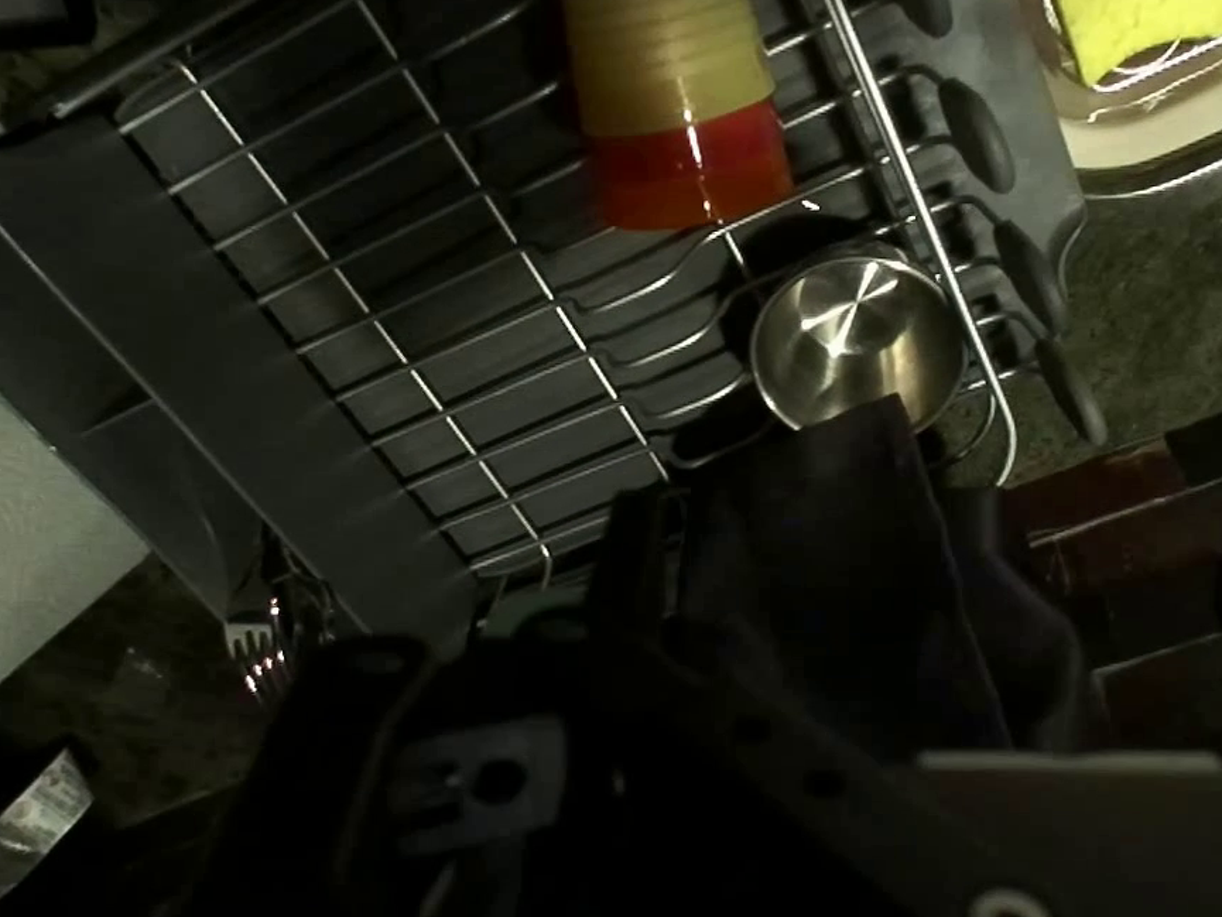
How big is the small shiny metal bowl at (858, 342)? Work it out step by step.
Physical span ~ 9.0 cm
Opposite edges: (752, 336), (964, 336)
Span in pixels = 964 - 752 = 212 px
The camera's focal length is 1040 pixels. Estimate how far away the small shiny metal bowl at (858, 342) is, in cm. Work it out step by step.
Depth = focal length * physical span / span in pixels = 1040 * 9.0 / 212 = 44.2 cm
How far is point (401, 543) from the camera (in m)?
0.54
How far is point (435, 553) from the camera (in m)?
0.56
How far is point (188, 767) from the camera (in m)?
0.78
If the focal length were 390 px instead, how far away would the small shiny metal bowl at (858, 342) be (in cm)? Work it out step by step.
Depth = focal length * physical span / span in pixels = 390 * 9.0 / 212 = 16.6 cm
